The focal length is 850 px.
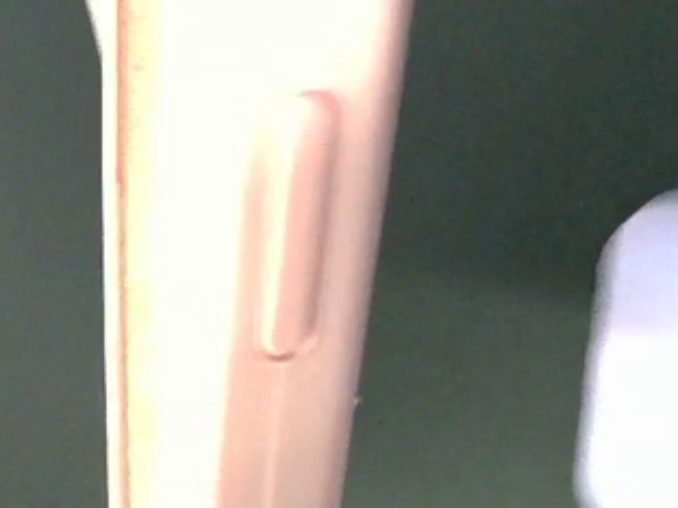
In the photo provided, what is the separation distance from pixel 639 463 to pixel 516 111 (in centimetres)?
9.1

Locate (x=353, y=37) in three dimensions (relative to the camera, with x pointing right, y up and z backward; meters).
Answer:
(0.001, 0.014, -0.056)

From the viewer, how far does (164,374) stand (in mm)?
130

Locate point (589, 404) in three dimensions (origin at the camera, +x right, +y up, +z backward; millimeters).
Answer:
(60, -36, -207)

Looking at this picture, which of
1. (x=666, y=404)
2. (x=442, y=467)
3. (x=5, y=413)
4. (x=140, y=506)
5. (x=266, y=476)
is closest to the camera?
(x=266, y=476)

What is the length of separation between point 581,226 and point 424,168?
0.04 m

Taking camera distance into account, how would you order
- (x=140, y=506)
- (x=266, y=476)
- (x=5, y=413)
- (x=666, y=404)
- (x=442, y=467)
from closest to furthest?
(x=266, y=476) → (x=140, y=506) → (x=666, y=404) → (x=442, y=467) → (x=5, y=413)

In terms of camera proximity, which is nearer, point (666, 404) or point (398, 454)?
point (666, 404)

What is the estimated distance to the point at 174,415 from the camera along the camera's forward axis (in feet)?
0.42

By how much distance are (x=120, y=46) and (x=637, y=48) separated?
0.454ft

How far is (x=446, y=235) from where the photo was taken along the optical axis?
231 millimetres

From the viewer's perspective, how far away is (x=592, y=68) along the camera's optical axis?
8.53 inches

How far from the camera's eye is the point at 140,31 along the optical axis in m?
0.12

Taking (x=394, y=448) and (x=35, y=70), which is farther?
(x=35, y=70)

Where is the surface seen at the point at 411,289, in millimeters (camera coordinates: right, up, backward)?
(19, -10, -234)

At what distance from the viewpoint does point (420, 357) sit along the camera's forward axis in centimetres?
23.1

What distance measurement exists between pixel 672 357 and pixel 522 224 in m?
0.05

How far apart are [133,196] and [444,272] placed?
12.2 centimetres

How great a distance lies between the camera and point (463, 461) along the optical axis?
0.22 m

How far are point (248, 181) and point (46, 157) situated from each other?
0.919 feet

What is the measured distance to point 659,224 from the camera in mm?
197

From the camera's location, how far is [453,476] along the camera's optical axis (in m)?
0.22

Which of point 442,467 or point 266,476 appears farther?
point 442,467
